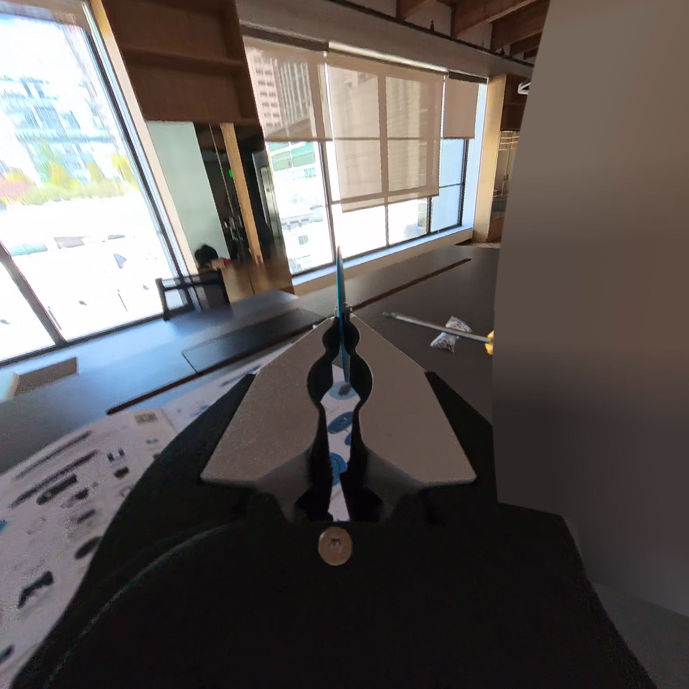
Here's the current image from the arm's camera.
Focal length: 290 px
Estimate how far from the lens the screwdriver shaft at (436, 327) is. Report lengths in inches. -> 18.3
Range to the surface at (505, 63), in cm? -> 476.8
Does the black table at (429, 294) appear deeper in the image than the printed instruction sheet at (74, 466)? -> Yes.
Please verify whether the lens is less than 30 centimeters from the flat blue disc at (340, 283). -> Yes.
